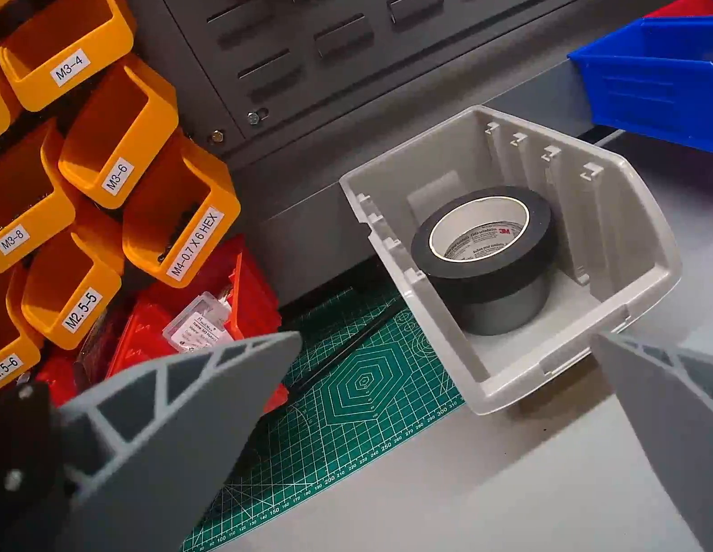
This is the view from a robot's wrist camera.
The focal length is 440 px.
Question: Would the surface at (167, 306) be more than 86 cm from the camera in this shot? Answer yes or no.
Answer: No

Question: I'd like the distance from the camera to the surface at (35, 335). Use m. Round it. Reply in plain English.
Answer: In this image, the depth of the surface at (35, 335) is roughly 0.36 m.

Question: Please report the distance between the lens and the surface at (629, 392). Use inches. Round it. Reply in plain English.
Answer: Relative to the camera, the surface at (629, 392) sits at a depth of 4 in.

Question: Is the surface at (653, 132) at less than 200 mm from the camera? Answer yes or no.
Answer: No

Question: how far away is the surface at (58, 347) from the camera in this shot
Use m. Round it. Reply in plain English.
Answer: Measured from the camera, the surface at (58, 347) is 0.39 m away.

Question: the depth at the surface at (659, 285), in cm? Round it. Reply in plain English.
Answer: From where the picture was taken, the surface at (659, 285) is about 22 cm away.

